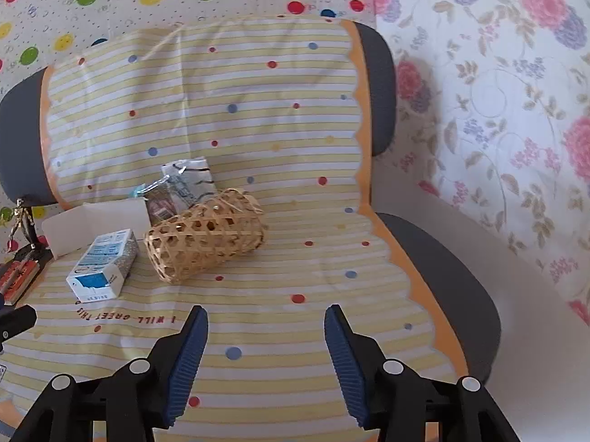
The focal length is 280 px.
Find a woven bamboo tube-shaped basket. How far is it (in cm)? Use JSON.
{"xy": [194, 241], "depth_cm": 29.6}
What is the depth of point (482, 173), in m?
0.450
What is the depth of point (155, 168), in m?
0.406
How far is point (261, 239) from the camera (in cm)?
34.8
